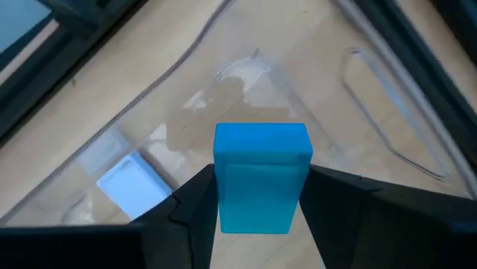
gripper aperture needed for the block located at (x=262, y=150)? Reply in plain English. For the block located at (x=262, y=150), the width is 3.4 cm.
